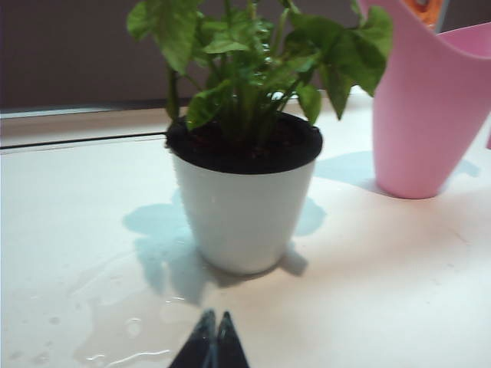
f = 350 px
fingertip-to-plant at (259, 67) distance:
6.6 in
